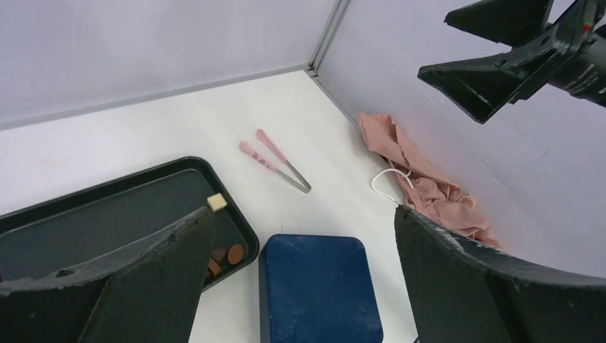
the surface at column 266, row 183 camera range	25.6 inches
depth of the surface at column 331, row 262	20.7 inches
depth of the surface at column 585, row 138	22.6 inches
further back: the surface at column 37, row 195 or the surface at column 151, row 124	the surface at column 151, row 124
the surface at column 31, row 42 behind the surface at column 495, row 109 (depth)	7.6 inches
